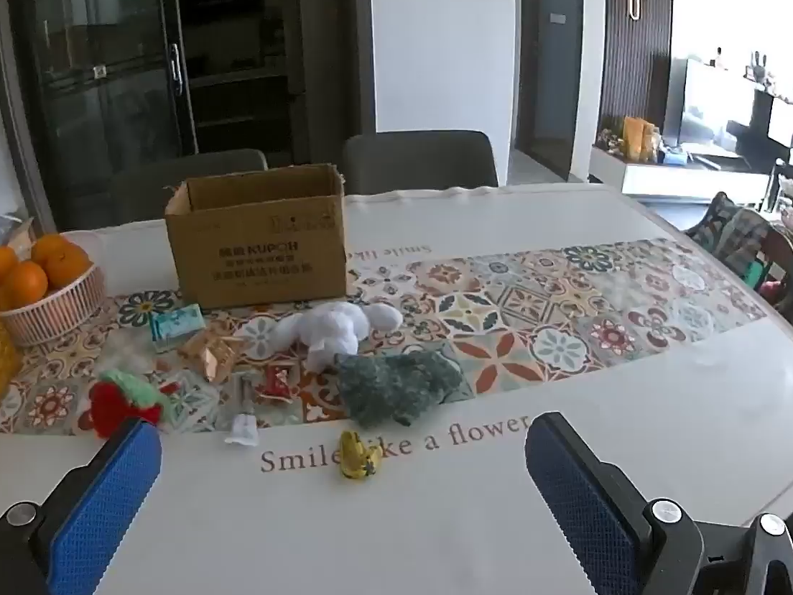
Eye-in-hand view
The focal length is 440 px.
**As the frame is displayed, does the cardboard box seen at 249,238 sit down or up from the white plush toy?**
up

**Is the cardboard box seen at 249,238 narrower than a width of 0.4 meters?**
yes

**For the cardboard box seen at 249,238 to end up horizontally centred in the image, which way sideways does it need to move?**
right

